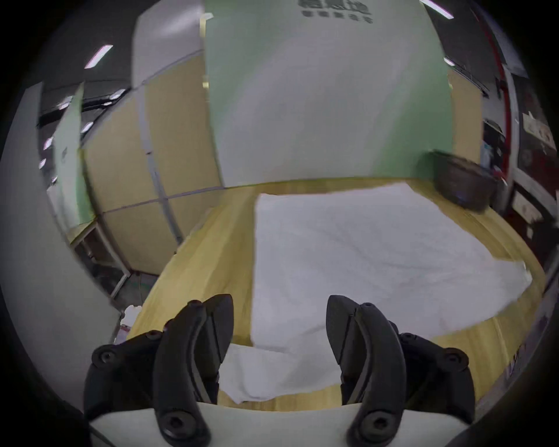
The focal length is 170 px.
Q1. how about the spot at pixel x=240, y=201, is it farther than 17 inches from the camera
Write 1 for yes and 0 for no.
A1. 1

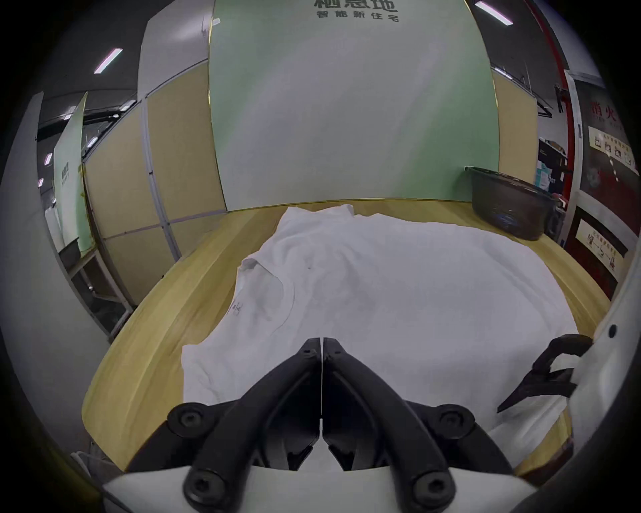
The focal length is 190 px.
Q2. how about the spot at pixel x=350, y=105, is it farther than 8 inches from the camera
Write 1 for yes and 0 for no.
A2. 1

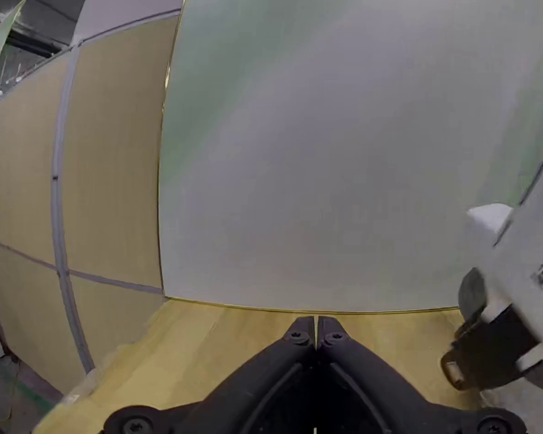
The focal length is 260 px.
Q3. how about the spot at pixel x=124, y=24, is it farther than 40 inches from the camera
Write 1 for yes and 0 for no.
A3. 0

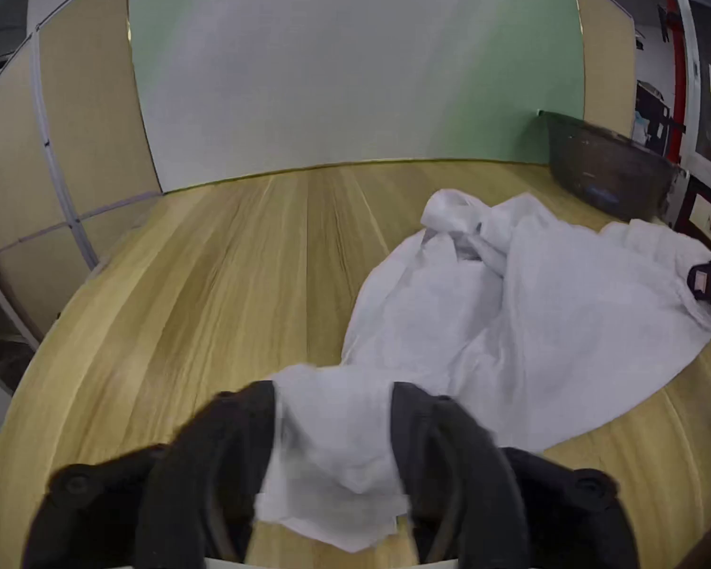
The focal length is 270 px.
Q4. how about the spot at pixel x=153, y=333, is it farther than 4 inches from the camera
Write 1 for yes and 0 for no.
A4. 1

